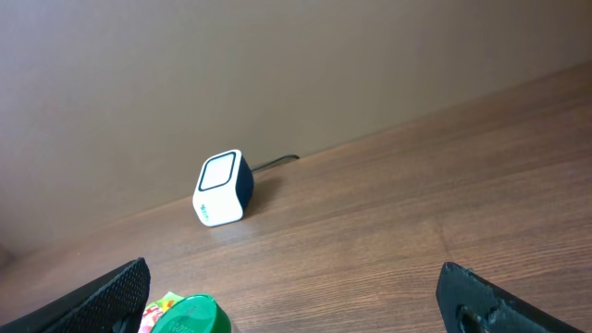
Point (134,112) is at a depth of 62.4cm.
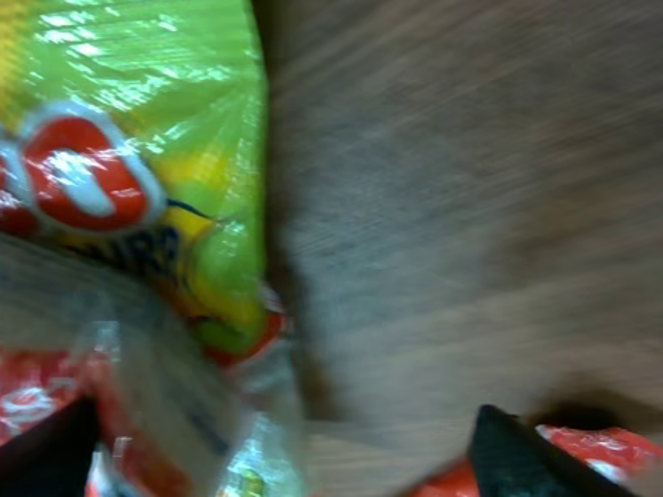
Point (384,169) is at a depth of 9.0cm.
